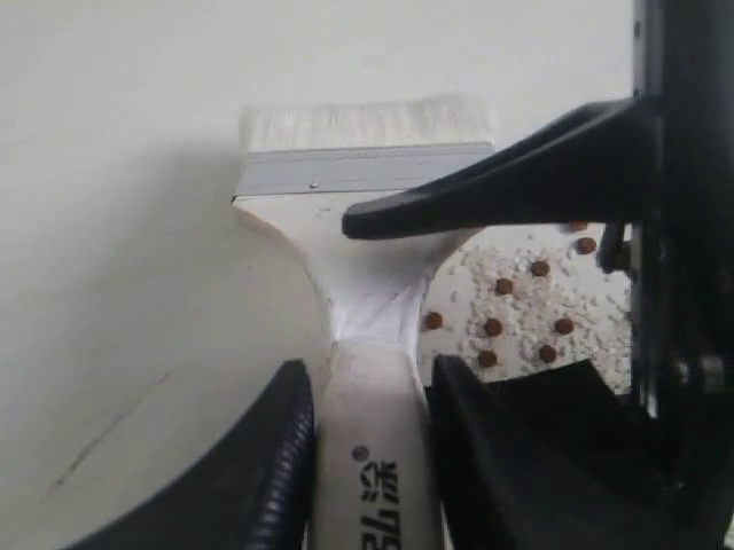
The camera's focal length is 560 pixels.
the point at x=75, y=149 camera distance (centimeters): 26.9
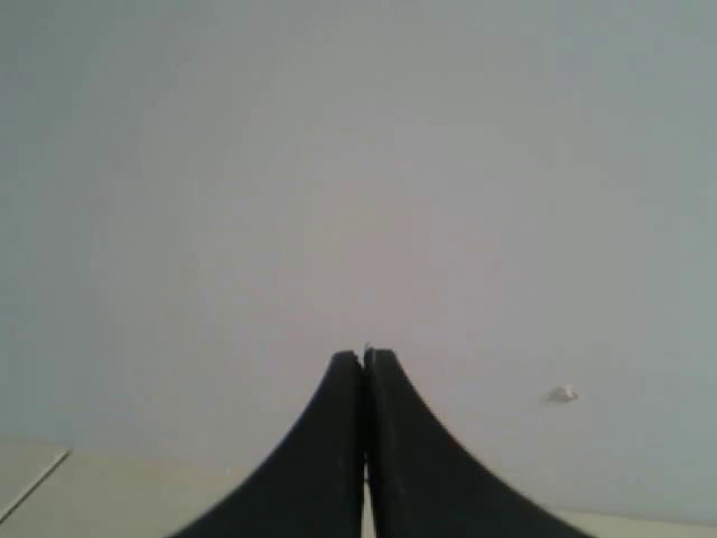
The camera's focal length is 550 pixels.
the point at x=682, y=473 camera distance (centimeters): 56.0
